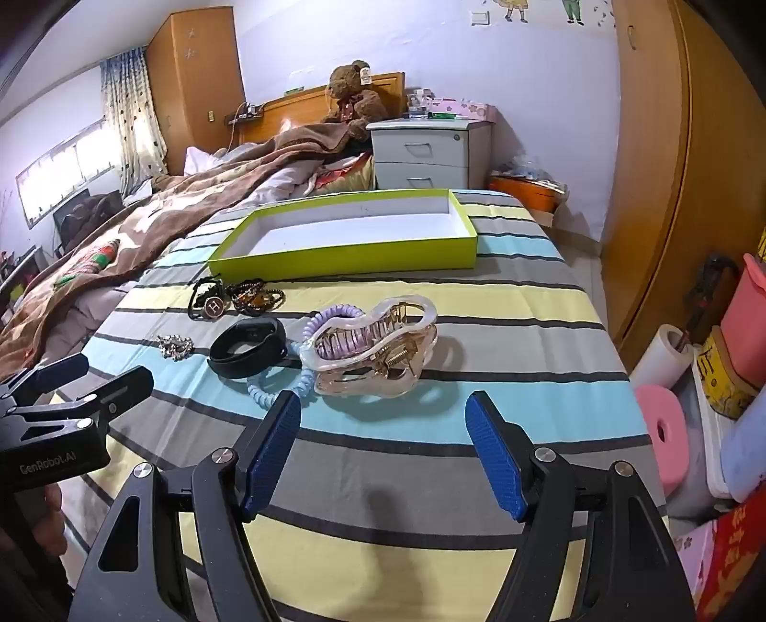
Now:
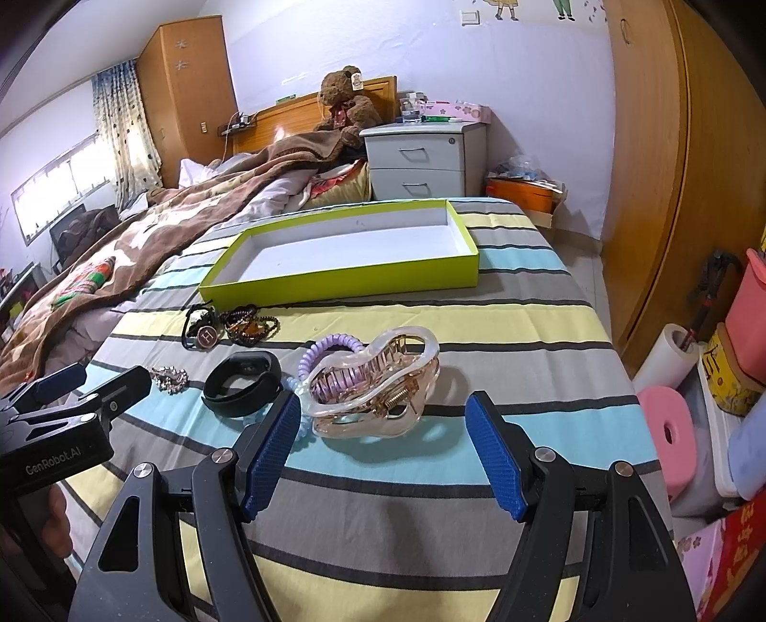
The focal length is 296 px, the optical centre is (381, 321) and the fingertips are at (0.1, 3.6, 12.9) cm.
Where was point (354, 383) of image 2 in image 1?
[355, 348]
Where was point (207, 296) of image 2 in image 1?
[215, 269]
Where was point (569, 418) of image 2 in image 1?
[560, 389]
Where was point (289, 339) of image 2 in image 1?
[294, 309]
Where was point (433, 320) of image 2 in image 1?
[431, 295]
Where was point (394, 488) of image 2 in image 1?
[391, 445]
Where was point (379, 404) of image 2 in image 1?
[379, 361]
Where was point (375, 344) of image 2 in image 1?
[376, 309]
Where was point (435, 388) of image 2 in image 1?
[433, 355]
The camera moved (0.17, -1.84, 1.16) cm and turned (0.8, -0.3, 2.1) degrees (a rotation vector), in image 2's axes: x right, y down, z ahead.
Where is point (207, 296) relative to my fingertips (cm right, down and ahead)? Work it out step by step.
In image 1: (215, 269)
Lens distortion: too large to triangulate
Estimated depth ~ 26.3 cm
Right of the camera ~ -17.7 cm
Down from the camera ~ -2.5 cm
Offset = (right, down, depth) - fingertips = (-17.7, -2.5, 26.3) - (0.1, 3.6, 12.9) = (-17.8, -6.1, 13.4) cm
Would closing now pinch that exact spot? no
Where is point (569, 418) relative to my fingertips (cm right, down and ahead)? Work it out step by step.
In image 1: (560, 389)
Lens distortion: too large to triangulate
Estimated depth ~ 14.7 cm
Right of the camera ~ 11.6 cm
Down from the camera ~ 6.0 cm
Offset = (right, down, depth) - fingertips = (11.6, 6.0, 14.7) - (0.1, 3.6, 12.9) = (11.5, 2.4, 1.8) cm
Would closing now pinch that exact spot? no
